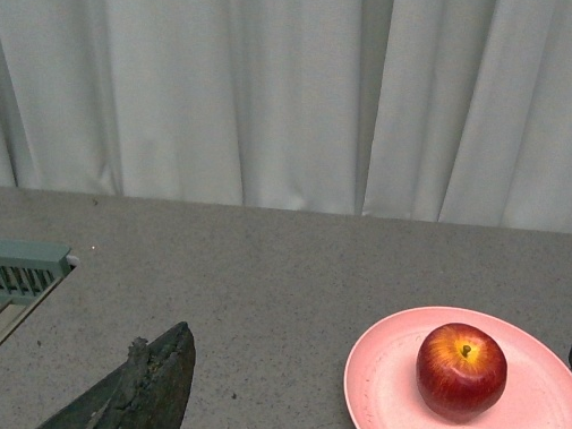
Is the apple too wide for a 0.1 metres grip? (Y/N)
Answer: N.
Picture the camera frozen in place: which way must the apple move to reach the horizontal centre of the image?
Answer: Left.
